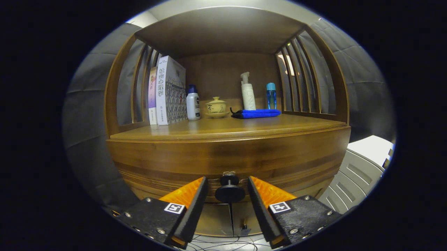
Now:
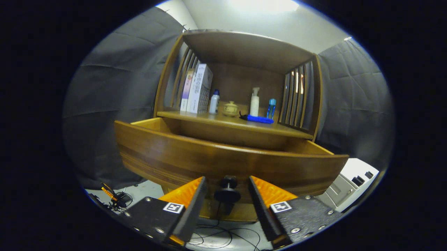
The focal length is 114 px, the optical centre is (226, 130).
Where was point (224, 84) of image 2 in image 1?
[202, 79]
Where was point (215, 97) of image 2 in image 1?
[192, 95]
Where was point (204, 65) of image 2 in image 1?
[166, 57]
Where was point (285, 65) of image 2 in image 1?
[273, 41]
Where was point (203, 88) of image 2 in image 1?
[171, 86]
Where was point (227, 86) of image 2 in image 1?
[207, 81]
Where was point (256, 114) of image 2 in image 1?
[253, 107]
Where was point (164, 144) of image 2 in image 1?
moved
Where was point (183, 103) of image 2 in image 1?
[151, 114]
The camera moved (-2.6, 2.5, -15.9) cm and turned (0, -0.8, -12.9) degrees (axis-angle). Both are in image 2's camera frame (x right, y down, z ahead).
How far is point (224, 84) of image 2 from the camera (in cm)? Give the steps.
Match in image 1: (202, 79)
Lens distortion: too large to triangulate
Depth ~ 61.0 cm
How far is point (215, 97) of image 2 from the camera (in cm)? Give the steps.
Match in image 1: (192, 95)
Lens distortion: too large to triangulate
Depth ~ 49.8 cm
